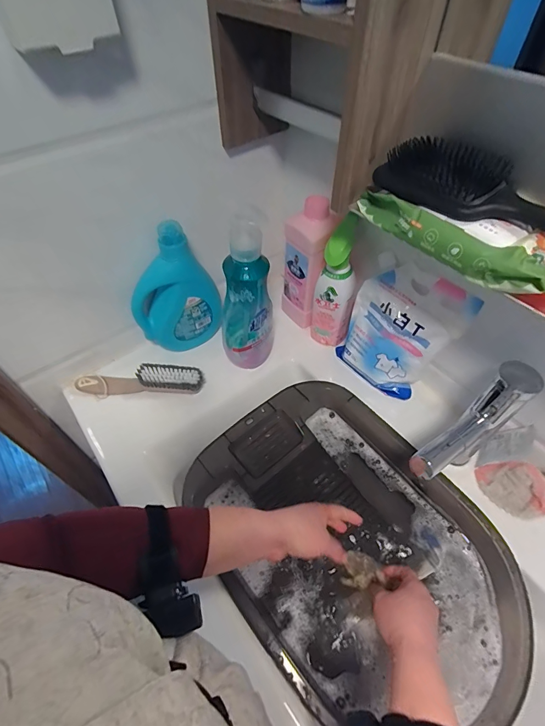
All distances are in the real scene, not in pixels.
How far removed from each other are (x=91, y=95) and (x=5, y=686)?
0.530 m

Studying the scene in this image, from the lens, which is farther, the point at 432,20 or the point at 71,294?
the point at 71,294

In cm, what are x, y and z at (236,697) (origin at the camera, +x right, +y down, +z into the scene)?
(-3.1, 28.4, 30.9)

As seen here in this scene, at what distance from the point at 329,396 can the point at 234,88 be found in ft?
1.595

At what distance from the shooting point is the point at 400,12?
0.324m

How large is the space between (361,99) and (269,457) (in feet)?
1.559

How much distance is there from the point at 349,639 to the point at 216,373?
0.446 meters

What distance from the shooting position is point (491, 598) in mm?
487

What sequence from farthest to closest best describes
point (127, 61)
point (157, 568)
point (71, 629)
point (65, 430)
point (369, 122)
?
point (65, 430) > point (127, 61) > point (369, 122) > point (157, 568) > point (71, 629)

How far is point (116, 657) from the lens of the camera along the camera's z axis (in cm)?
19.2

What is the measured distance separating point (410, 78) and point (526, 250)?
0.222m

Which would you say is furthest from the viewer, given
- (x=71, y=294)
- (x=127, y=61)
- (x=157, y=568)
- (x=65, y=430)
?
(x=65, y=430)

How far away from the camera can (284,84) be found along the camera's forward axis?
562mm

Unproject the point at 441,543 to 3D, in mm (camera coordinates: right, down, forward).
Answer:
(244, 261, 526)

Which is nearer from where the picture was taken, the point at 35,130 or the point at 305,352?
the point at 35,130

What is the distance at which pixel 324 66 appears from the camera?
1.893 feet

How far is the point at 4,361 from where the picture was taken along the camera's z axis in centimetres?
55.8

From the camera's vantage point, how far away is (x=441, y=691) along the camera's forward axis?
1.064 ft

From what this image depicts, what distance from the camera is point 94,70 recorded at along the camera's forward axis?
0.401 metres

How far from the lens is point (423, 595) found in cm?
42.7

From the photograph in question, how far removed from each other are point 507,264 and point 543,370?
326 millimetres

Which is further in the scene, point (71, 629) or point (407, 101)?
point (407, 101)

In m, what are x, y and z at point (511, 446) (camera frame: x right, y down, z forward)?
(0.344, 0.120, 0.524)
